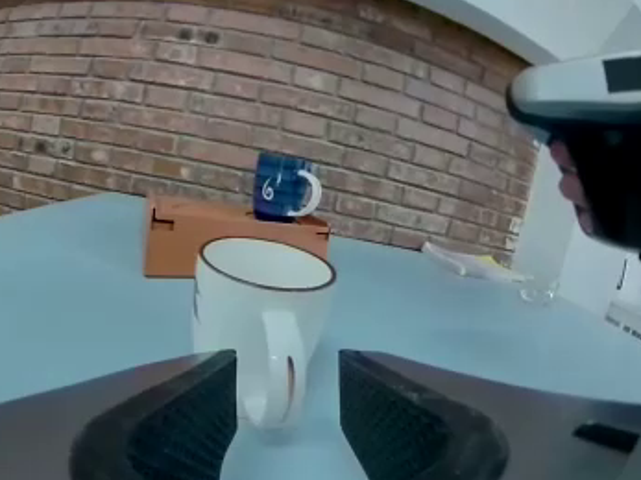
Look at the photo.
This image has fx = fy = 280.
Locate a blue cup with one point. (285, 189)
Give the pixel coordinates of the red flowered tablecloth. not found
